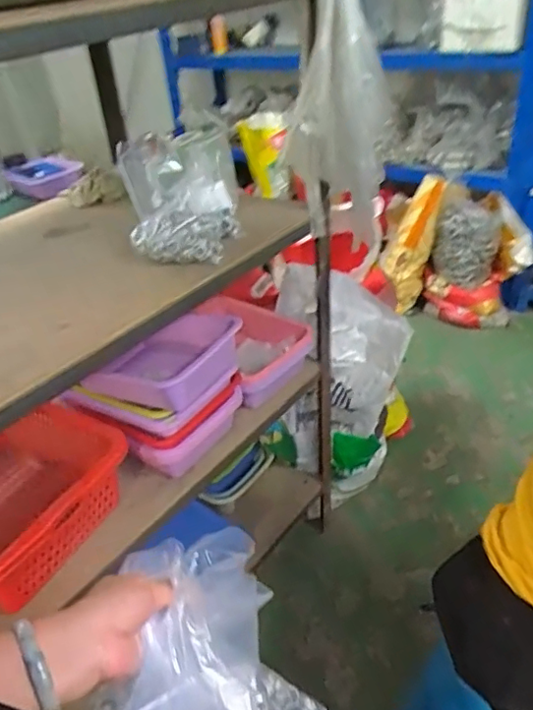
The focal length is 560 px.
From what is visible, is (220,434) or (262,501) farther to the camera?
(262,501)

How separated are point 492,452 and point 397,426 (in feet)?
1.032

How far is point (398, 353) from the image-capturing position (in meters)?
1.246

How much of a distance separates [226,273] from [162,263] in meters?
0.106

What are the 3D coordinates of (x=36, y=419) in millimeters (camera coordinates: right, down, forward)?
(-422, 118, 1020)

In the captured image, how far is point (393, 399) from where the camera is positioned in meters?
1.848

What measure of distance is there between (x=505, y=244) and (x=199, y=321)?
1.724m

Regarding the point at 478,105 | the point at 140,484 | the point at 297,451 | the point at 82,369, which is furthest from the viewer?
the point at 478,105

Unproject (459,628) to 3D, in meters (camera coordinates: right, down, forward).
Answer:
(0.236, 0.335, 0.685)

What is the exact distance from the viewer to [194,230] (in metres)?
0.917

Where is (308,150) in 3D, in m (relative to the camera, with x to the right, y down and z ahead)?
(0.077, -0.374, 1.014)

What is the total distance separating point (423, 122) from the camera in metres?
2.568

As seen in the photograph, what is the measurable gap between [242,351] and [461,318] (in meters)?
1.466

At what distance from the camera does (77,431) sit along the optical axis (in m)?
1.017

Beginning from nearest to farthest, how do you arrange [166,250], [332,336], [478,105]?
[166,250] < [332,336] < [478,105]

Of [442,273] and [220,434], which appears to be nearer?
[220,434]

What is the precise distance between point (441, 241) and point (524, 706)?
1946mm

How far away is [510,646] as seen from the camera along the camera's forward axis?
0.659 metres

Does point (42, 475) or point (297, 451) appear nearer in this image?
point (42, 475)

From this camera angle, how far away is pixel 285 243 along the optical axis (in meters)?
1.034

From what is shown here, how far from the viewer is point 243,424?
1130 millimetres

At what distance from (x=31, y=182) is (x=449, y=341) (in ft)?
5.746

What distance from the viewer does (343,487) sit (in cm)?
162.1
